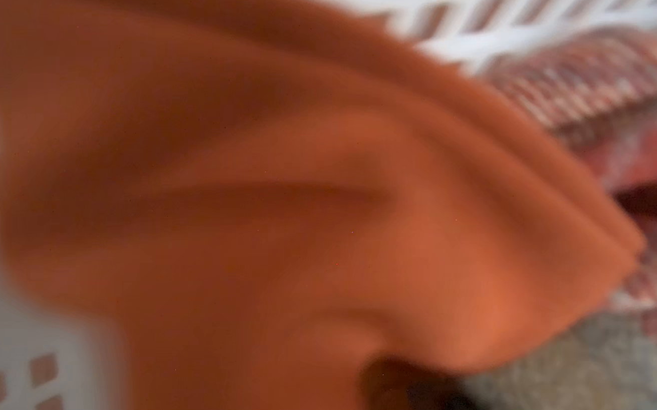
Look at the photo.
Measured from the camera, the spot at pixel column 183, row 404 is 7.5cm away.
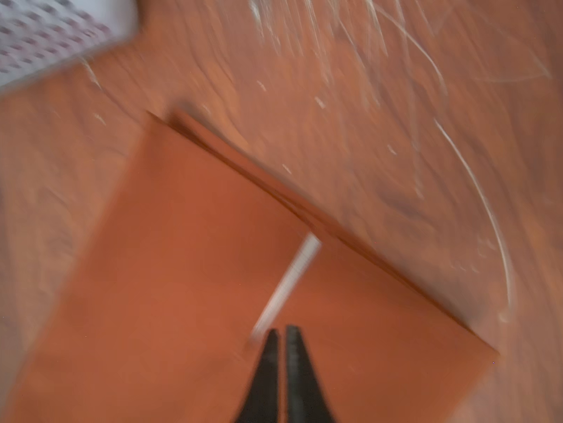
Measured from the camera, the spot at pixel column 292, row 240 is 15.9cm away.
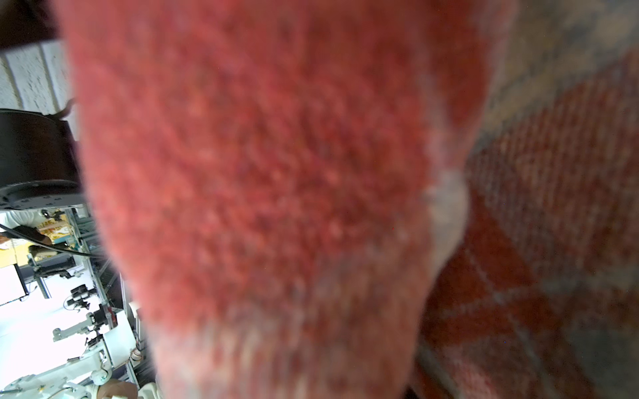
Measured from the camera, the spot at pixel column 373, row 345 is 6.2cm away.
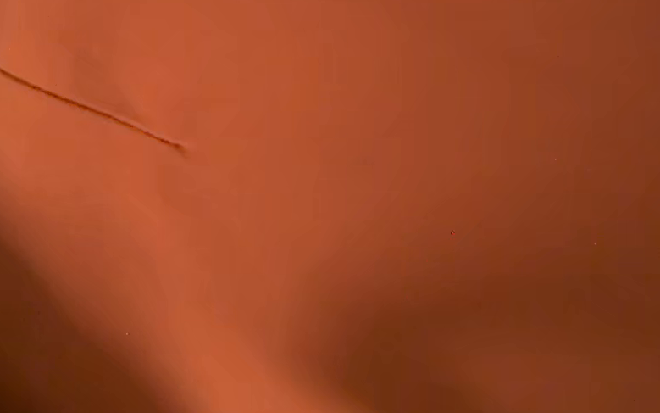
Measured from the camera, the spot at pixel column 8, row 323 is 13.1cm away.
